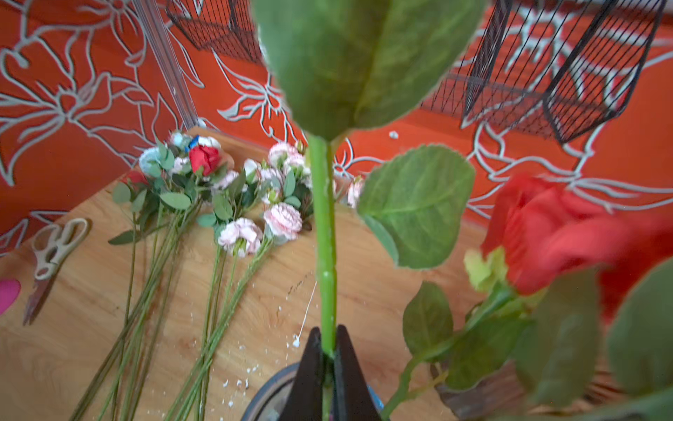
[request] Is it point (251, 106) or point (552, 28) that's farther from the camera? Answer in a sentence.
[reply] Comparing point (251, 106) with point (552, 28), the object at greater depth is point (251, 106).
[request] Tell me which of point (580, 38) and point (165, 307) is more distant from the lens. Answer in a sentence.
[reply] Seen from the camera, of point (580, 38) and point (165, 307) the further one is point (165, 307).
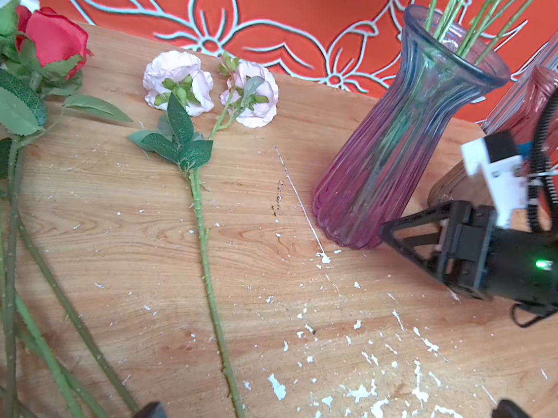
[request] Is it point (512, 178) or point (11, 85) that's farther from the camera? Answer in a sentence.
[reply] Comparing point (512, 178) with point (11, 85), the object at greater depth is point (11, 85).
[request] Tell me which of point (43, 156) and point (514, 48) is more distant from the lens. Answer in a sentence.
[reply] Seen from the camera, of point (43, 156) and point (514, 48) the further one is point (514, 48).
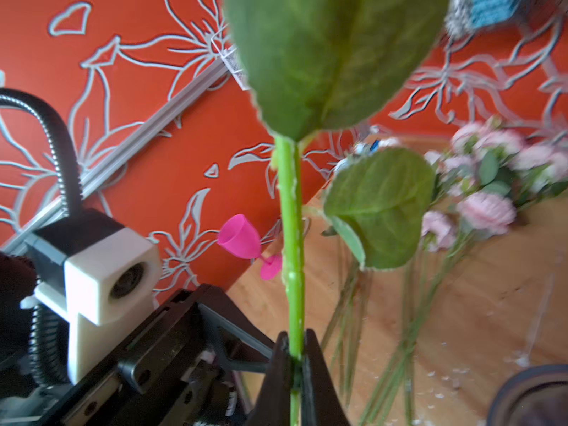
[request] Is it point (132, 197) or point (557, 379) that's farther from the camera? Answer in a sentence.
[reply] Comparing point (132, 197) with point (557, 379), the object at greater depth is point (132, 197).
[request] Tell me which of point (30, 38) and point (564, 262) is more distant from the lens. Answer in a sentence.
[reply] Seen from the camera, of point (30, 38) and point (564, 262) the further one is point (30, 38).
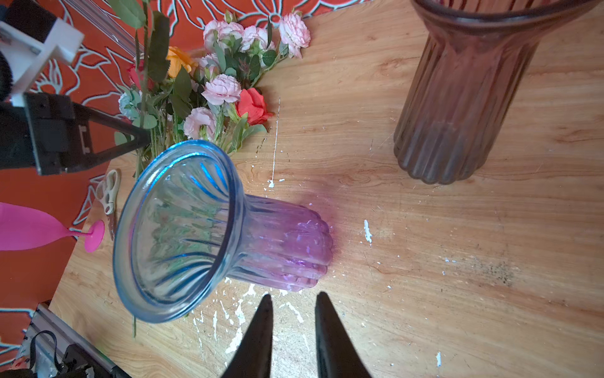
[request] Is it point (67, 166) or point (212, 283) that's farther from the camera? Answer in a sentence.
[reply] Comparing point (67, 166) with point (212, 283), the object at greater depth is point (67, 166).
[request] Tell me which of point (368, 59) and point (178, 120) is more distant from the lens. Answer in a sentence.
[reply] Seen from the camera, of point (368, 59) and point (178, 120) the further one is point (178, 120).
